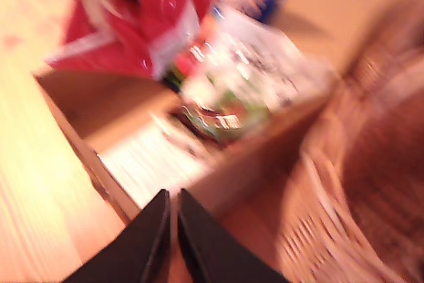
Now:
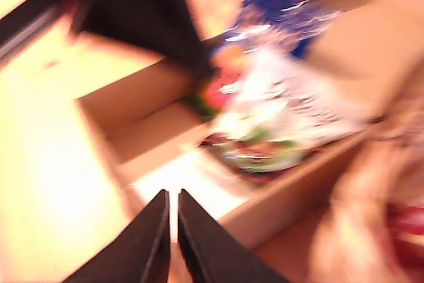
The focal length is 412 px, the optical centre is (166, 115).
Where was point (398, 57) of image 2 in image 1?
[361, 13]
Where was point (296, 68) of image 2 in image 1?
[259, 30]
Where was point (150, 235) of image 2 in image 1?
on the gripper
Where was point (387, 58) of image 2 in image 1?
[350, 15]
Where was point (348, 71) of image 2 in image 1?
[312, 30]
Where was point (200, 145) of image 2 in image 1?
[167, 116]
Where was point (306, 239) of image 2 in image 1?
[276, 201]
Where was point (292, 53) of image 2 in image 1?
[254, 14]
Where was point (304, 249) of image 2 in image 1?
[274, 211]
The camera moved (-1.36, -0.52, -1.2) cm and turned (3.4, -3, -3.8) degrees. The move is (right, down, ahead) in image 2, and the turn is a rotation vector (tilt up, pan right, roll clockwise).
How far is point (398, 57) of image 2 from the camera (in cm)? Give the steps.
In image 1: (361, 13)
Lens distortion: small
Without the rotation = (361, 13) rotated by (-3.4, 3, 3.8) degrees = (391, 50)
Shift in x = 391 - 398 = -7 px, too small to triangulate
Depth ≈ 41.6 cm
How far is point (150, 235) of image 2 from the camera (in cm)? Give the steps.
In image 1: it moves with the camera, so can't triangulate
Depth ≈ 9.8 cm
